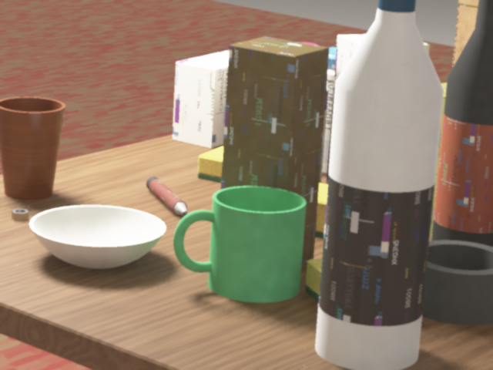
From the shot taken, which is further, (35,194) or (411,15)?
(35,194)

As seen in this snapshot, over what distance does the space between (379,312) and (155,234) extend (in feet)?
1.08

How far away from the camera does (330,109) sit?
1850 millimetres

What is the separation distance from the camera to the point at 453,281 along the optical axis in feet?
4.62

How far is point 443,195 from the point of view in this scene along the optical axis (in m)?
1.57

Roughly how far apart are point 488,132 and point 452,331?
0.23m

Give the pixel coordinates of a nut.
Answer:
(20, 214)

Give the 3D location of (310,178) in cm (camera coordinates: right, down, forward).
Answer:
(6.3, -0.6, 153.5)

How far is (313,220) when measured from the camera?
61.26 inches

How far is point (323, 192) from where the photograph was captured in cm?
166.5

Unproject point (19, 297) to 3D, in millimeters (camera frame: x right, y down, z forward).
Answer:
(-205, 102, 1416)

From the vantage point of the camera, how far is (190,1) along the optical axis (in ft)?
24.95

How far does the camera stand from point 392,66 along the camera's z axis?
1.24m

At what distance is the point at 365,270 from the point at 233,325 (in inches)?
6.31

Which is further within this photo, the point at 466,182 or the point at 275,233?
the point at 466,182

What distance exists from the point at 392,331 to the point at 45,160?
55.1 centimetres

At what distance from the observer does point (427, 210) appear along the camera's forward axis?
4.208ft

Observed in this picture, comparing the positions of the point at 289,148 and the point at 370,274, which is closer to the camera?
the point at 370,274
